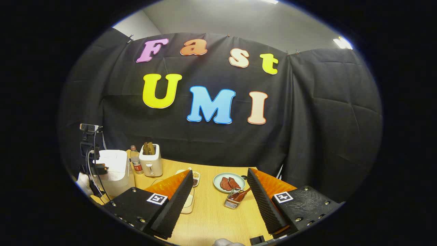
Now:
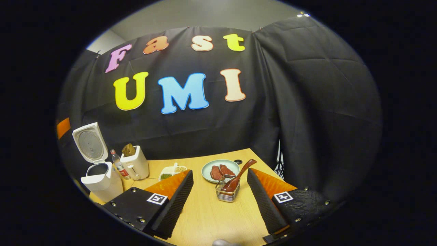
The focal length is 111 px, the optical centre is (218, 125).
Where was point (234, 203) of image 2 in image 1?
[235, 210]
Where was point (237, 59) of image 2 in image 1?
[267, 83]
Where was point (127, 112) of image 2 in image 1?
[152, 109]
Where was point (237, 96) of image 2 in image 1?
[259, 120]
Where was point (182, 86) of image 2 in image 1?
[212, 99]
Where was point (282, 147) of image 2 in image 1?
[283, 171]
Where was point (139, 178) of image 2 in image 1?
[152, 176]
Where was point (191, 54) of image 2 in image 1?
[227, 67]
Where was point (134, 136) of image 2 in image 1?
[154, 133]
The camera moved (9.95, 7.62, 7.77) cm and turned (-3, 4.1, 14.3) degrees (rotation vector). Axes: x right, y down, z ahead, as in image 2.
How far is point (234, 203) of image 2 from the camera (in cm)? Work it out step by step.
In image 1: (235, 210)
Lens distortion: too large to triangulate
Depth ≈ 31.9 cm
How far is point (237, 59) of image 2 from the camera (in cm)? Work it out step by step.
In image 1: (267, 83)
Lens distortion: too large to triangulate
Depth ≈ 79.6 cm
